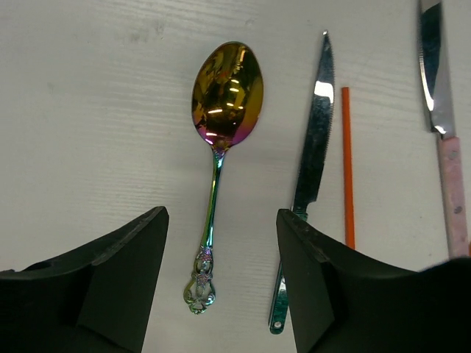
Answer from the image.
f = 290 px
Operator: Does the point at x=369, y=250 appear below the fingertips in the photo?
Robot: yes
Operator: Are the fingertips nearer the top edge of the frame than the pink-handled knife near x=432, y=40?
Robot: no
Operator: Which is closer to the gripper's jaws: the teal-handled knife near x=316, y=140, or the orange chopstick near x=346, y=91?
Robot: teal-handled knife
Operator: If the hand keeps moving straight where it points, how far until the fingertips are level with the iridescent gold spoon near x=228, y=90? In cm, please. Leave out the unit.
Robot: 6.3
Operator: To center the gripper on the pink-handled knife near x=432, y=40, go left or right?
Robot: right
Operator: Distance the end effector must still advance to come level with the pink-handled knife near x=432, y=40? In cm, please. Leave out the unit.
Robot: 10.1
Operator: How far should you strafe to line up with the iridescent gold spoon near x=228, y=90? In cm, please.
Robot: right by 0.3
